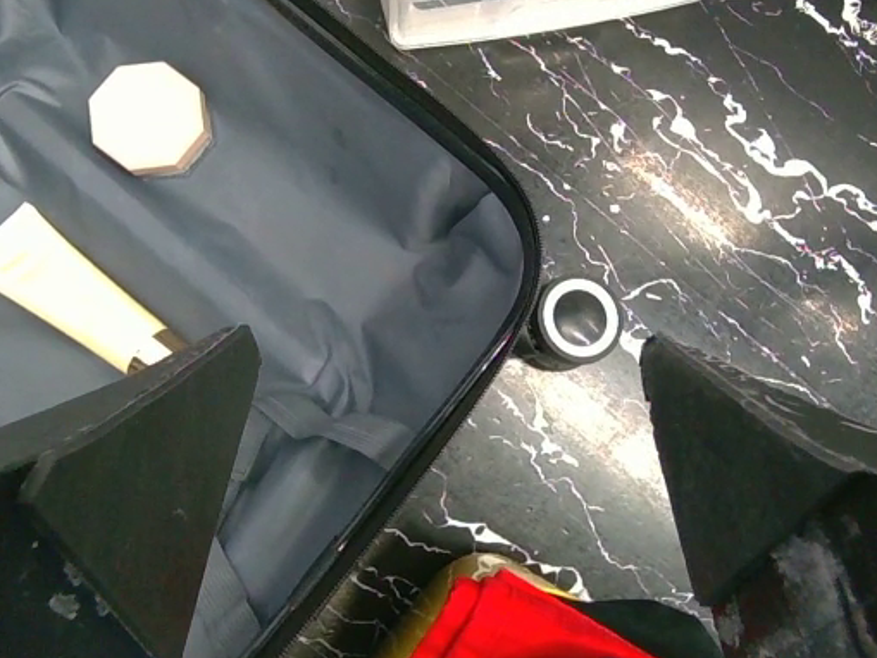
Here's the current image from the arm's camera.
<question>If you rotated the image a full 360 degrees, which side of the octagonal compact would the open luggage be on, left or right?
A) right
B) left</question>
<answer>A) right</answer>
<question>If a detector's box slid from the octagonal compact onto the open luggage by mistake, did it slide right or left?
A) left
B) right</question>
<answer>B) right</answer>
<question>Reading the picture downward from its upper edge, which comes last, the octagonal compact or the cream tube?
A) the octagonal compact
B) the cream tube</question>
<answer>B) the cream tube</answer>
